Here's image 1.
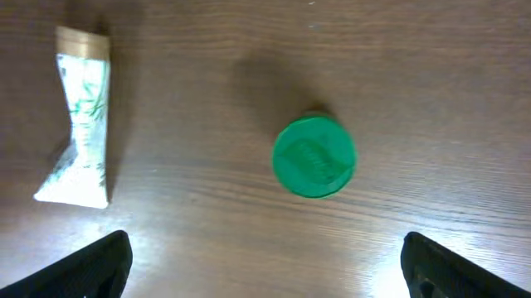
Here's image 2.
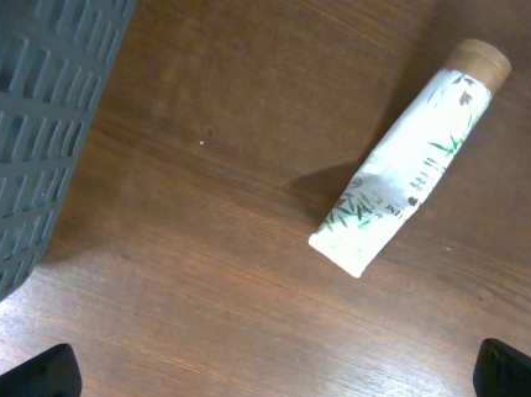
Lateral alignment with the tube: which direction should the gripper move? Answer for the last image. right
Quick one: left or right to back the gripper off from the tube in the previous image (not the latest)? right
